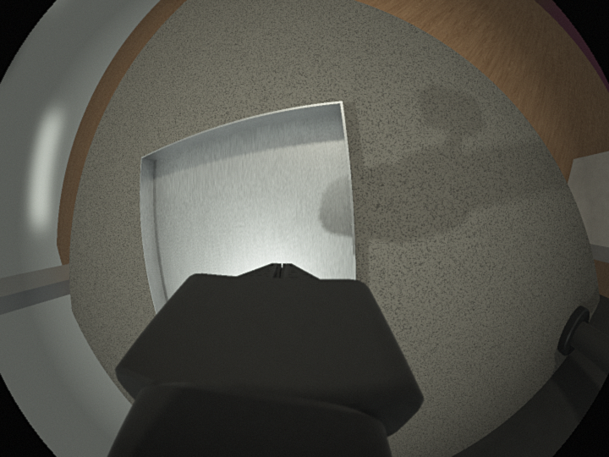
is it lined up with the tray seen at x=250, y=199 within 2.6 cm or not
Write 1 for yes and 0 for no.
0
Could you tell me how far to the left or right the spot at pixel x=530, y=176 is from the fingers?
Measured left/right from the fingertips, the spot at pixel x=530, y=176 sits 27.7 cm to the right.
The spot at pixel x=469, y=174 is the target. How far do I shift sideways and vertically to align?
Pointing the fingers straight at the spot at pixel x=469, y=174 calls for a shift of 17.9 cm to the right and 7.1 cm up.
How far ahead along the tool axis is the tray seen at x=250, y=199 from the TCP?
To be level with the tray seen at x=250, y=199, the gripper must still advance 7.7 cm.
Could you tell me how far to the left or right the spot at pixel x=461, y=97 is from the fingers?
Lining my fingers up with the spot at pixel x=461, y=97 takes a sideways move of 18.5 cm to the right.
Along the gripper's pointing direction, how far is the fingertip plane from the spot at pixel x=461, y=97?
The gripper's remaining advance to be level with the spot at pixel x=461, y=97 is 5.2 cm.
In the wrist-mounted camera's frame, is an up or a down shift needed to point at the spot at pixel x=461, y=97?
To face the spot at pixel x=461, y=97 head-on, the arm should shift in its camera frame up.
